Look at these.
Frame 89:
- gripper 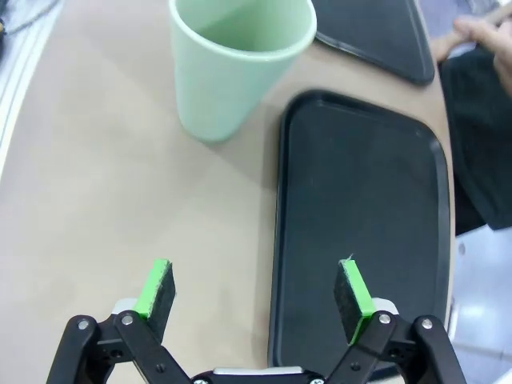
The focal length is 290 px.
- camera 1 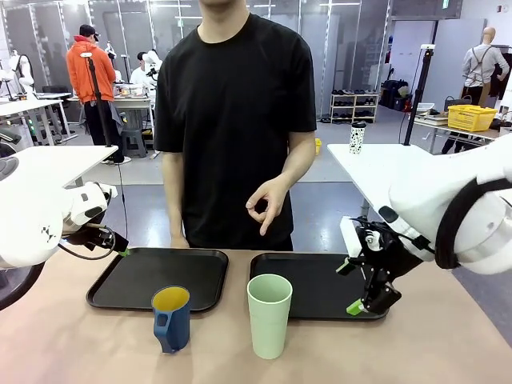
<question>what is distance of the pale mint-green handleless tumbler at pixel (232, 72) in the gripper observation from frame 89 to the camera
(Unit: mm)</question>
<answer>146</answer>
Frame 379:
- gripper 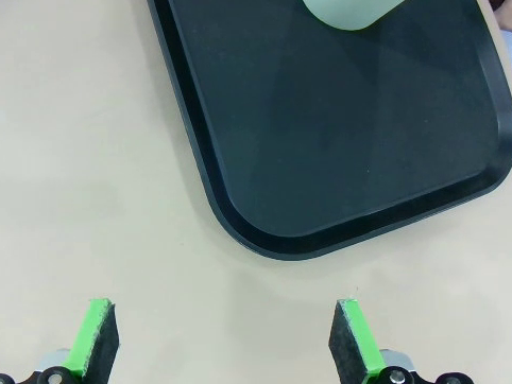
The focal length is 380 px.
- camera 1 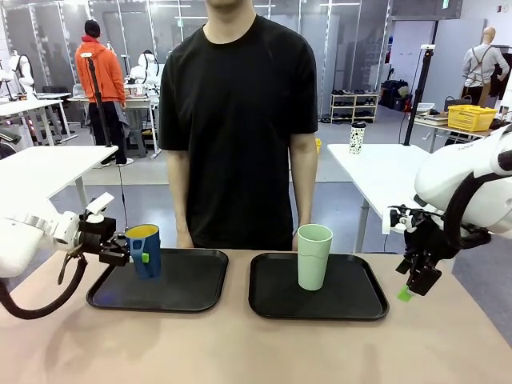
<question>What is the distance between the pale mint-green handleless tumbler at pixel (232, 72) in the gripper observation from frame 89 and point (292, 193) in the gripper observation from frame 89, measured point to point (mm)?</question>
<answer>176</answer>
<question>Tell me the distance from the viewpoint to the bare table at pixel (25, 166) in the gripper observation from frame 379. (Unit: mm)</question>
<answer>247</answer>
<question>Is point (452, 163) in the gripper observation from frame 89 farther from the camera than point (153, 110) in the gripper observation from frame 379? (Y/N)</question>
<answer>Y</answer>
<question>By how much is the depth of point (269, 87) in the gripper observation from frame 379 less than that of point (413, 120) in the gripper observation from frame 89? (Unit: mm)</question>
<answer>93</answer>
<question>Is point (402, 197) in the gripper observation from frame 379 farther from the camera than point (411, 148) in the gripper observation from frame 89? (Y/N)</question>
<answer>N</answer>
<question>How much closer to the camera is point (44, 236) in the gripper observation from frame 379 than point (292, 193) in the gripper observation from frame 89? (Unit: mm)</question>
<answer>52</answer>
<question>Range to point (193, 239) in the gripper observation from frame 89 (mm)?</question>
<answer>272</answer>
